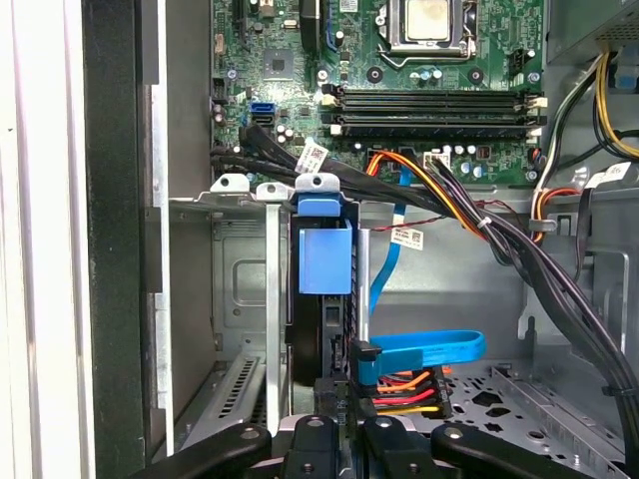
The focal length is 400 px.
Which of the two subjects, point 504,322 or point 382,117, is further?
point 504,322

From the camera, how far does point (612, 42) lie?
0.266 m

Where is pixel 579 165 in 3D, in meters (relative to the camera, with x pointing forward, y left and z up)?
(0.305, -0.204, 0.063)

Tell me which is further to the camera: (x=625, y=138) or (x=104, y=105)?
(x=625, y=138)

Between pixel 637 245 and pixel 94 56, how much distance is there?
266 mm

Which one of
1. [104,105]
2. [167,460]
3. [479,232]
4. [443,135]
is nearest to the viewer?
[167,460]

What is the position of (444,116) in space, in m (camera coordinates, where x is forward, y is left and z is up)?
(0.291, -0.094, 0.095)

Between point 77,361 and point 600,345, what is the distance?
0.363 meters

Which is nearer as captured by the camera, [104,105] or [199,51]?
[104,105]

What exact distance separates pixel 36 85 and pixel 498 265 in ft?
1.299

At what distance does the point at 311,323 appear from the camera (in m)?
0.164

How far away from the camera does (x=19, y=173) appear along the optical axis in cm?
31.3

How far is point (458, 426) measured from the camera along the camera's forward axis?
11.0 cm

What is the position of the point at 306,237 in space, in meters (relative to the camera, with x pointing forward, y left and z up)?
(0.157, 0.005, 0.003)

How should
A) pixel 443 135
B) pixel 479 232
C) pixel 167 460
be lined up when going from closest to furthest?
pixel 167 460 < pixel 479 232 < pixel 443 135

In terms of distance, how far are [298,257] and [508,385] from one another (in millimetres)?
212

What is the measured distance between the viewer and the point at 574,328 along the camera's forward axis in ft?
0.638

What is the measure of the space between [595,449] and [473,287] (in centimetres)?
14.3

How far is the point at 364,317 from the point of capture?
0.171 metres

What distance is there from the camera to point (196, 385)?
0.244 meters

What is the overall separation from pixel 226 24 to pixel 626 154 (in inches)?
11.59

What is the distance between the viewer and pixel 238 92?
292 mm

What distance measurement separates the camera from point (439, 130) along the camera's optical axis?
0.272 meters
